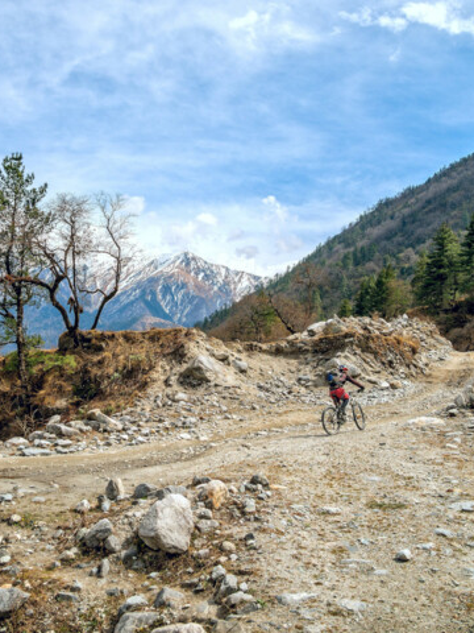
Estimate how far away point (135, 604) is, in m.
4.430
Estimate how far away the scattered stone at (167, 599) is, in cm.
442.6
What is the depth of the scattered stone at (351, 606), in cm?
407.8
